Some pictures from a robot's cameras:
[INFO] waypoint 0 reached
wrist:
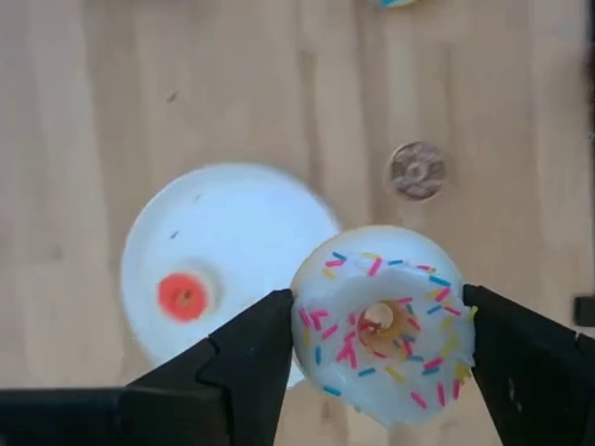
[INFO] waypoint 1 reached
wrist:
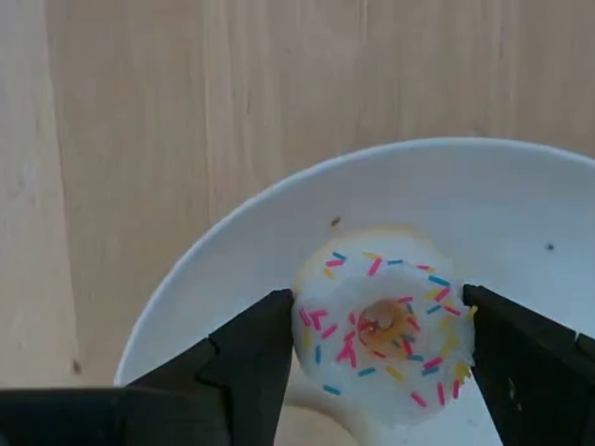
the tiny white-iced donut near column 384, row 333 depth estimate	9.9 centimeters.
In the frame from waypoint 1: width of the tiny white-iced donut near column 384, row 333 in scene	4.2 centimeters.
